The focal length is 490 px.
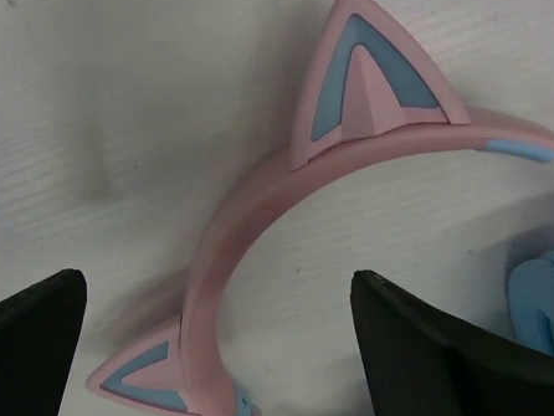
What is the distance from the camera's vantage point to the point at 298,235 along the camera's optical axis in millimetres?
194

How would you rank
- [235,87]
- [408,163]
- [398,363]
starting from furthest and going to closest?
[408,163], [235,87], [398,363]

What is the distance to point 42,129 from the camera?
155mm

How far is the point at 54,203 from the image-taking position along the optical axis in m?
0.168

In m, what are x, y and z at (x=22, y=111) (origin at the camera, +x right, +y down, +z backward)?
(-0.082, -0.031, -0.151)

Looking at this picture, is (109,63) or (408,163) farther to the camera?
(408,163)

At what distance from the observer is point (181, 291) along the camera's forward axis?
0.196m

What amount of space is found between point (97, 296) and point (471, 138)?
0.147 metres

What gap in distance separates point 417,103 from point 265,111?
5.1 centimetres

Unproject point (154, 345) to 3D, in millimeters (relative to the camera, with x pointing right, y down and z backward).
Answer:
(-48, 54, -184)

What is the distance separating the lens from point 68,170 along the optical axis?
16.3 cm

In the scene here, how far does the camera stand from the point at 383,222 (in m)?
0.199

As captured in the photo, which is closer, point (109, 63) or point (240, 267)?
point (109, 63)

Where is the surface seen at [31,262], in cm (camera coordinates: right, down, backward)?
(-9.4, 2.1, -17.7)

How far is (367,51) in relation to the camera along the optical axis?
137 millimetres

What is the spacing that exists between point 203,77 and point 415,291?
133 millimetres

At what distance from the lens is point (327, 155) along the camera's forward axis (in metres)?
0.146

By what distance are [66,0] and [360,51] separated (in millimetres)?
87

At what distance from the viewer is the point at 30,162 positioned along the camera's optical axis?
159 mm

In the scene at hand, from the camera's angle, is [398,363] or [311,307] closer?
[398,363]

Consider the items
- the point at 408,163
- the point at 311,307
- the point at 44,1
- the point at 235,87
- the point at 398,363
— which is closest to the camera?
the point at 398,363

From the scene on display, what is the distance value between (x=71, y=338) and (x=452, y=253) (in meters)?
0.157

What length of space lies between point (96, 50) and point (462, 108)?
0.111m
